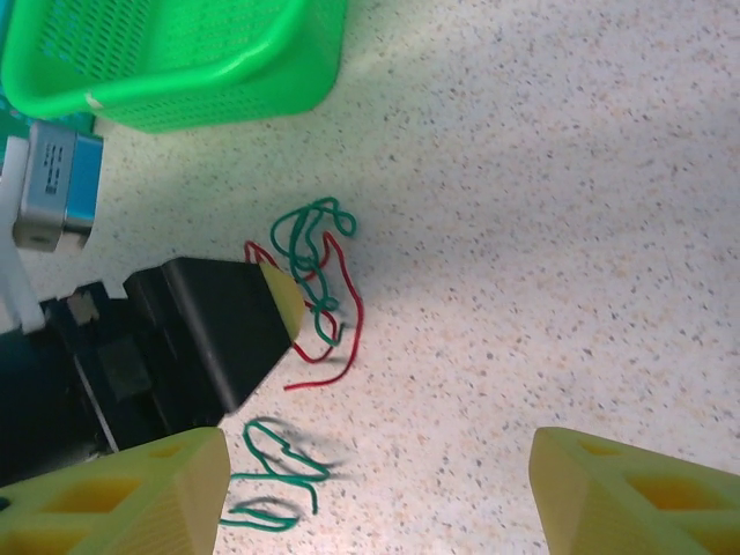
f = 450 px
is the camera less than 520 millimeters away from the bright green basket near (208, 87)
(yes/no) yes
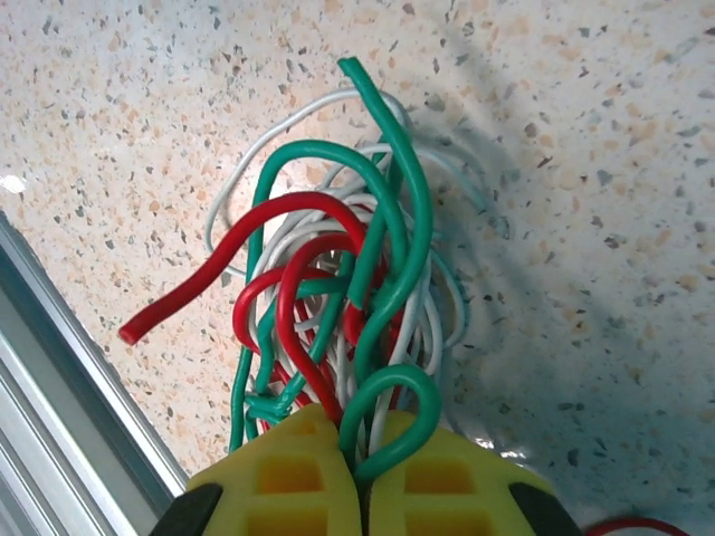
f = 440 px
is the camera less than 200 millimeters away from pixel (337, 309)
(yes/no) yes
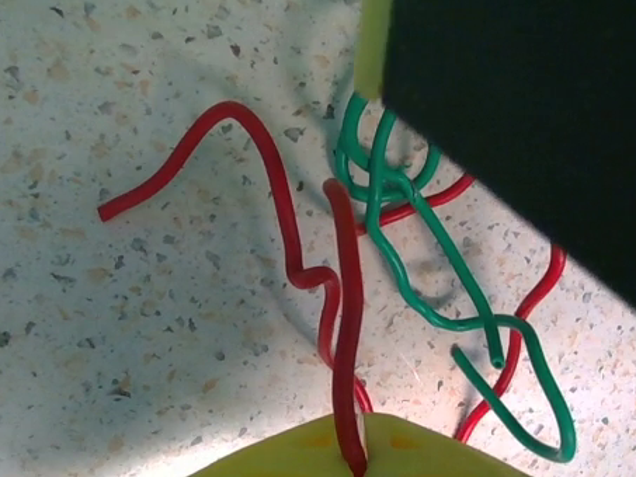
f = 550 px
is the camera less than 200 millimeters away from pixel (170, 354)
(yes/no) yes
